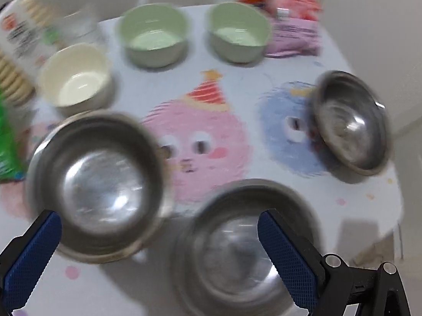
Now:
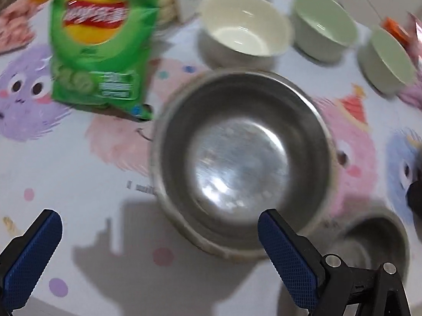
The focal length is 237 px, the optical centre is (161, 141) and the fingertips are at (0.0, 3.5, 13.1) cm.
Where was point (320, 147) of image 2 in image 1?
[149, 153]
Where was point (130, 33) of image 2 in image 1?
out of view
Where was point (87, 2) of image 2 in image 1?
out of view
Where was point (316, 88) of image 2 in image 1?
[161, 94]
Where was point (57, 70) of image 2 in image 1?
out of view
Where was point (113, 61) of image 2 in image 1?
out of view
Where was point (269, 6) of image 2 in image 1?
[90, 47]
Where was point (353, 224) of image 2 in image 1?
[206, 205]
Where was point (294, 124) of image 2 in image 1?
[126, 141]
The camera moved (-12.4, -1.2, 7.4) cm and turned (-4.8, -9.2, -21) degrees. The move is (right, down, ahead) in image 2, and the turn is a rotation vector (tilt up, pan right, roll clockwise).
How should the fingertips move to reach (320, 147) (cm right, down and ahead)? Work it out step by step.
Match in image 1: (149, 153)
Lens distortion: too large to triangulate
Estimated depth ~ 19.0 cm
Right of the camera ~ 15.2 cm
Down from the camera ~ 0.5 cm
From the fingertips = (right, down, depth) - fingertips = (15.2, 0.5, 19.0) - (0.0, 3.5, 13.1) = (15.2, -3.0, 5.9) cm
Between the fingers? no
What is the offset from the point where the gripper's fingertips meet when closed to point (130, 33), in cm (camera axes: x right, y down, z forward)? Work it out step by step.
Match in image 1: out of view, so can't triangulate
Estimated depth ~ 19.1 cm
Right of the camera ~ -2.7 cm
Down from the camera ~ -9.5 cm
From the fingertips = (right, down, depth) - fingertips = (-2.7, -9.5, 19.1) - (0.0, 3.5, 13.1) = (-2.7, -13.0, 6.0) cm
Between the fingers? no
